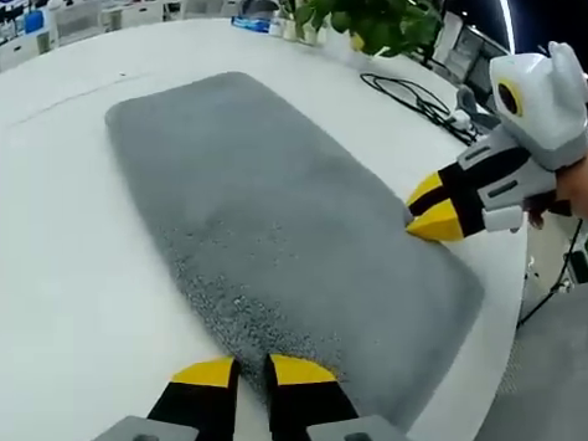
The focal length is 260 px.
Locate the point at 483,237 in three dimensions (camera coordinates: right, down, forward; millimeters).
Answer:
(232, 16, 259)

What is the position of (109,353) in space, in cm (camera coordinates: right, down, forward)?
(-9.5, 6.9, 10.0)

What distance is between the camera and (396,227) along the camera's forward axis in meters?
0.192

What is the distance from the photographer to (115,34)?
0.535 meters

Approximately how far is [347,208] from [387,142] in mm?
189

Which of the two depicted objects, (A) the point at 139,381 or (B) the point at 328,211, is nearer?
(A) the point at 139,381

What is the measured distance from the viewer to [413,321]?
0.143 metres

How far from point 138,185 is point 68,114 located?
0.202 meters

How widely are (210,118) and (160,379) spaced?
0.218 m

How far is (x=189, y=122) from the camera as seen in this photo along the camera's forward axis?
0.219 meters

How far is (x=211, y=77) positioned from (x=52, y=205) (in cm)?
24.8

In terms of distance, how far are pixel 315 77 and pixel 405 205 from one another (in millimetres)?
329

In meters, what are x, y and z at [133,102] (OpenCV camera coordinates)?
(-0.174, -0.137, 0.233)

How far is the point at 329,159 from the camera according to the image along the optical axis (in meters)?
0.225

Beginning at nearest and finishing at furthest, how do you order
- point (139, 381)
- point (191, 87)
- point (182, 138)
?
1. point (139, 381)
2. point (182, 138)
3. point (191, 87)

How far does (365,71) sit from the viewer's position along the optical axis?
58.8 cm

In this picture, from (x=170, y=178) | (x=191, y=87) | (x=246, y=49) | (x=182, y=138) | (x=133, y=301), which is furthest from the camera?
(x=246, y=49)

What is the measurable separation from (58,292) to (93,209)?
0.068m

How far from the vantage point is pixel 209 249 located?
14.3cm

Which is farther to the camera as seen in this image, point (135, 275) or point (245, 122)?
point (245, 122)

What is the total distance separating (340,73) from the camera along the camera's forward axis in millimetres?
497

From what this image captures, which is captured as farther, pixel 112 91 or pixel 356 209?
pixel 112 91

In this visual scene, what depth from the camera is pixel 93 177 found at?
0.554 feet
